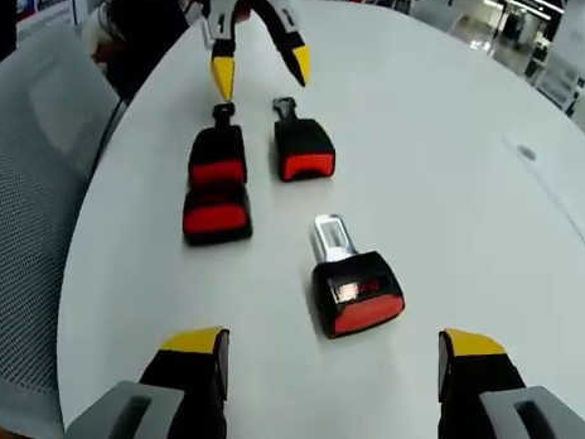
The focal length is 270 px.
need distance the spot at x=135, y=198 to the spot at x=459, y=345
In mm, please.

271 mm

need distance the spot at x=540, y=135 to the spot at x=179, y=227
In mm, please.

641 mm

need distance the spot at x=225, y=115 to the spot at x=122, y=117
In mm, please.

181 mm

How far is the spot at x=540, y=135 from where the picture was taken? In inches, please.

13.9 in

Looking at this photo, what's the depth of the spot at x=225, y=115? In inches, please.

11.9 in

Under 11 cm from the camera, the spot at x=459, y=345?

yes

